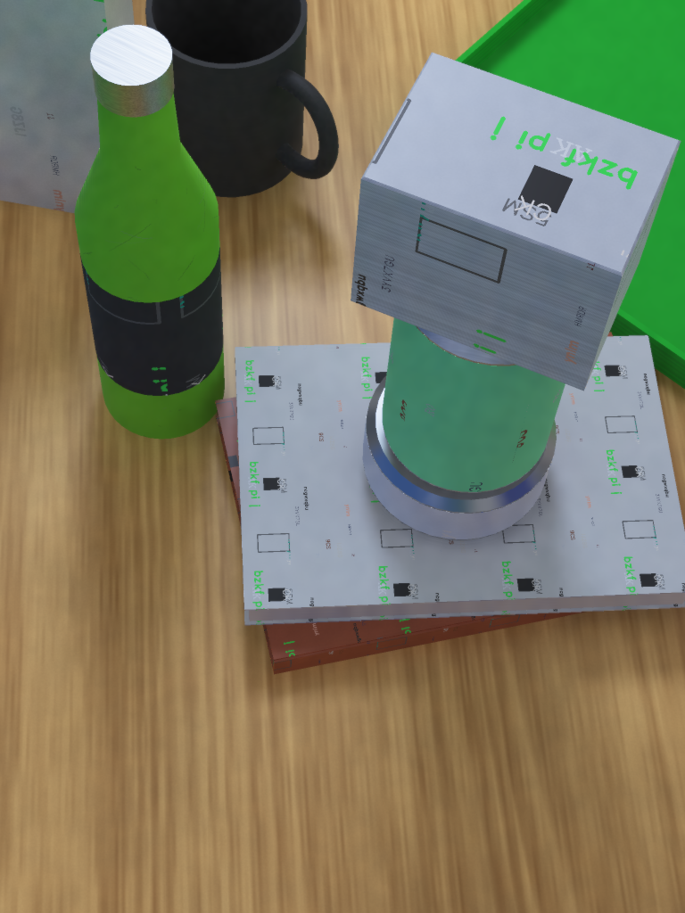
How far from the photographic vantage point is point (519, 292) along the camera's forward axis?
56.0 cm

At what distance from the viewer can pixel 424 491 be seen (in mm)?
695

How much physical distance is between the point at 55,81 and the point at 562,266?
321 mm

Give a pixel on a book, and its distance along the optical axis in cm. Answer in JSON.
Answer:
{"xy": [398, 571], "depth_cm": 71.4}

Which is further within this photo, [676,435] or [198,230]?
[676,435]

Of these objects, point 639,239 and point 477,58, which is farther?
point 477,58

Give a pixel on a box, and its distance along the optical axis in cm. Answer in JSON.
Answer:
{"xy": [507, 218], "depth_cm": 53.8}

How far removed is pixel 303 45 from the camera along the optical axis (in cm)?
79.5

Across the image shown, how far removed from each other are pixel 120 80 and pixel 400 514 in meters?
0.23

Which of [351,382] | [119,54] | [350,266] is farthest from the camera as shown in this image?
[350,266]

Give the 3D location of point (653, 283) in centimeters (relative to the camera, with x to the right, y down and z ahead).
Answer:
(16.1, -8.9, 83.4)

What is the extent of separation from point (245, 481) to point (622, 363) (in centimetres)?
19.1

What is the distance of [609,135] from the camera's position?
1.831 feet

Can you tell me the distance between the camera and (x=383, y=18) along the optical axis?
921 millimetres

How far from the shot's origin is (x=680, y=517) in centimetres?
73.4

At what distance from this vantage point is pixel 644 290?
2.728 feet

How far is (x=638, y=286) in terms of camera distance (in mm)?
833

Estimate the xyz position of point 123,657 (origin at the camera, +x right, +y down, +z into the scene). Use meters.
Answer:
(-0.098, 0.090, 0.723)

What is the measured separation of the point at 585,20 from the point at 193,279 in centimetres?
36.4
